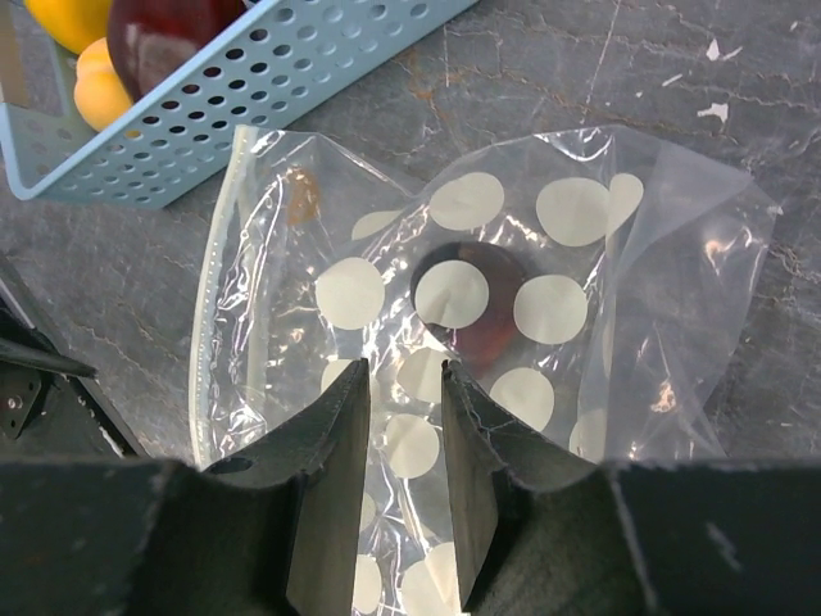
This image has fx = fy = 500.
left or right of the gripper, the basket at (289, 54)? Tell me briefly.
Pretty sure it's left.
What's the z-distance of the basket from the camera? A rough figure will do. Tell me briefly.
It's about 0.23 m away.
